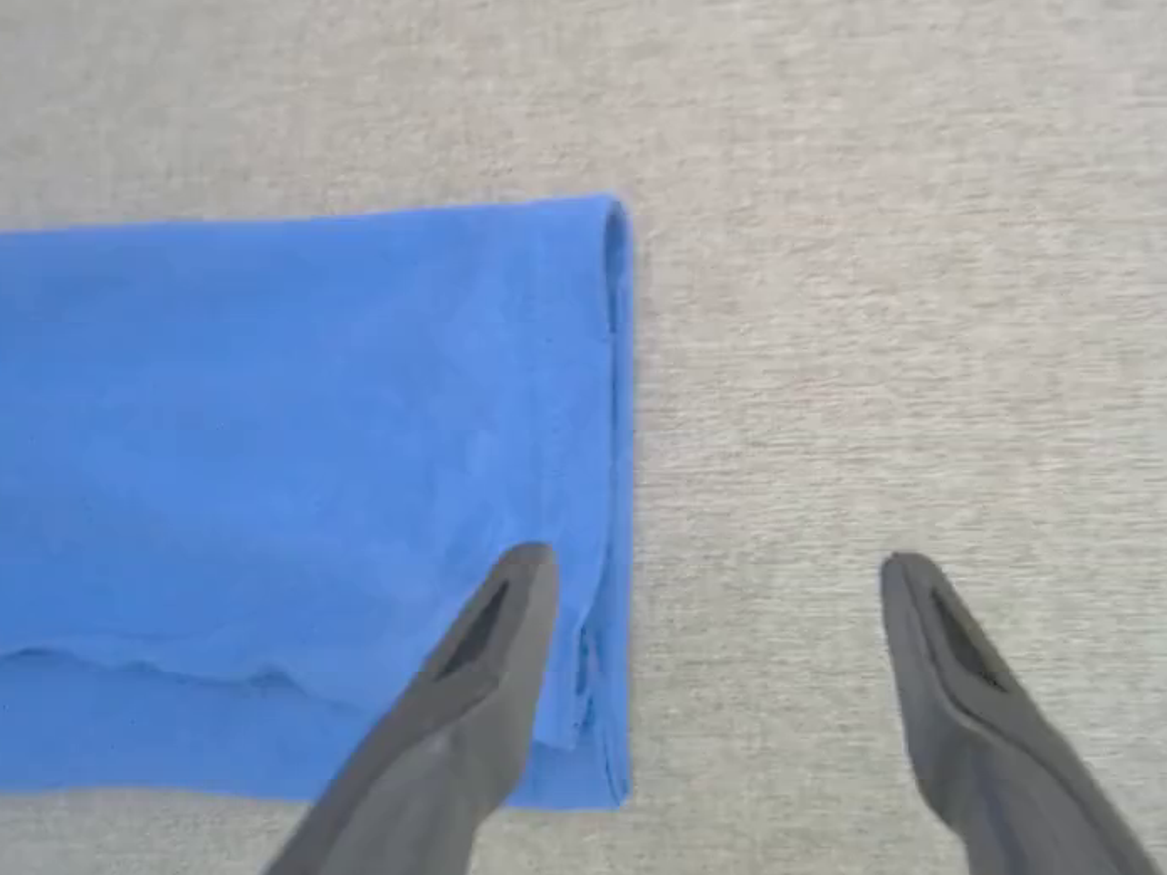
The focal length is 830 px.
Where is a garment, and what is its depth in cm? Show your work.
Position in the image: (78, 494)
Edges: (121, 227), (121, 785)
Apparent size = 785 - 227 = 558 px
Real size: about 13.1 cm
Depth = focal length * real size / apparent size = 830 * 13.1 / 558 = 19.5 cm
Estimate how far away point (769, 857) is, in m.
0.18
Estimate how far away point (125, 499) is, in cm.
18.3
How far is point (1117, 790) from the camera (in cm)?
17.1
